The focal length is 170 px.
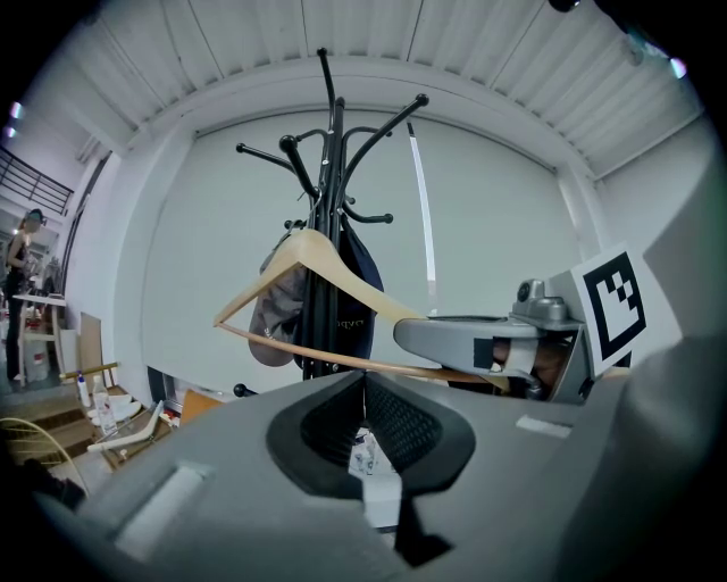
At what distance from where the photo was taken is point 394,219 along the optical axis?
0.786 m

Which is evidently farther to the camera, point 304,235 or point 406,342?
point 304,235

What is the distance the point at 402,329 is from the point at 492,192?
1.271 m

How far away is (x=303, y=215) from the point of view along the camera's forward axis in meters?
0.760

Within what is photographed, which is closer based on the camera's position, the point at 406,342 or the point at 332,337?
the point at 406,342

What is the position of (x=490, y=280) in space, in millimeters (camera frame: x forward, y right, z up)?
(788, 667, 49)

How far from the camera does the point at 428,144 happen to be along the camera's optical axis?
0.881m

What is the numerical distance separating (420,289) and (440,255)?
0.200m

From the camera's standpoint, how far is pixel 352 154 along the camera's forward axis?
82.8 cm

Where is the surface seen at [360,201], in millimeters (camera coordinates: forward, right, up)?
(787, -16, 431)

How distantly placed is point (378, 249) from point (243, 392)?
0.696 metres

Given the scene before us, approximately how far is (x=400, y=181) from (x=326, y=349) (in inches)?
36.19

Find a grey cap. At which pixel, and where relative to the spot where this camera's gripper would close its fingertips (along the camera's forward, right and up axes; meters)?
(276, 309), offset (0.160, -0.155, 0.019)

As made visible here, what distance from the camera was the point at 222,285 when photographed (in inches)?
27.08

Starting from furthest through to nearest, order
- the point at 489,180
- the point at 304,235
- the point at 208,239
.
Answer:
the point at 489,180
the point at 208,239
the point at 304,235

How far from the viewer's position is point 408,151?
856mm

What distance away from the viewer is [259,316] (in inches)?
11.21

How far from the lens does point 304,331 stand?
0.246m
